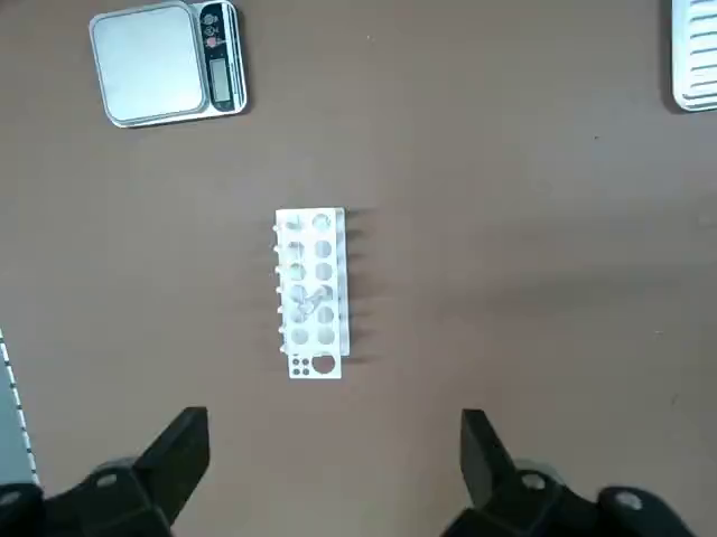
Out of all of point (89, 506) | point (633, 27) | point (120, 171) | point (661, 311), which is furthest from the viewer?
point (120, 171)

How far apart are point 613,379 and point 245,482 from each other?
598 millimetres

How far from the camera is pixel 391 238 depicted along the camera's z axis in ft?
2.072

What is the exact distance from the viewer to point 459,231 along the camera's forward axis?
0.621m

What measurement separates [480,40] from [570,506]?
0.618 meters

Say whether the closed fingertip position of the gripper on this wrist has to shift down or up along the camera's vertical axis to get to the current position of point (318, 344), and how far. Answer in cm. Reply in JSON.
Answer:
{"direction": "down", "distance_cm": 3.9}

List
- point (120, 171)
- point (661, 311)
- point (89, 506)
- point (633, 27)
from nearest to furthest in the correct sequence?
point (89, 506)
point (633, 27)
point (661, 311)
point (120, 171)

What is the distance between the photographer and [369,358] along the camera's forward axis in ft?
2.176

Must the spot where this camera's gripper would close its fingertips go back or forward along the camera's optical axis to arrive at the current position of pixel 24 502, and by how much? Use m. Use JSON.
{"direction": "back", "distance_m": 0.065}

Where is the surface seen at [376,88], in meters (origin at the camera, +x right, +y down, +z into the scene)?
(0.023, -0.258, 0.601)

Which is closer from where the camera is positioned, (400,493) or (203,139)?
(203,139)

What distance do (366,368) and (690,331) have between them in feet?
1.534

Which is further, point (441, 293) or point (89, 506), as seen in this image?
point (441, 293)

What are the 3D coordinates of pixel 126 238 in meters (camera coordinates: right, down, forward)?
(-0.363, -0.056, 0.669)

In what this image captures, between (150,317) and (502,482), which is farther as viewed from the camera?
(150,317)

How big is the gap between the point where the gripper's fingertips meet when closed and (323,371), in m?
0.424

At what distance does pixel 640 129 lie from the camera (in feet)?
1.899

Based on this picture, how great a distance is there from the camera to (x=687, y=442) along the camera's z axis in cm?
63.8

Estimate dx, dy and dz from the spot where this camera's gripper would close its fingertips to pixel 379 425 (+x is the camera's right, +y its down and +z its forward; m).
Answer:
(0.037, 0.186, 0.523)

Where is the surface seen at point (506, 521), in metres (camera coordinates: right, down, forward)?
(0.027, 0.045, 0.079)

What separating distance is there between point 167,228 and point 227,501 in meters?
0.462

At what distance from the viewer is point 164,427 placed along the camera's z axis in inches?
28.11

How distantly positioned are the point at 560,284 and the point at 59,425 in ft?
2.758

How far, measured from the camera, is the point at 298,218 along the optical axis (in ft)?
1.815

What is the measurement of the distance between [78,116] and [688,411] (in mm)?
1003

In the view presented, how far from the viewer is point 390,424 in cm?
67.7

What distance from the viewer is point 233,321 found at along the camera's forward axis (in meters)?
0.673
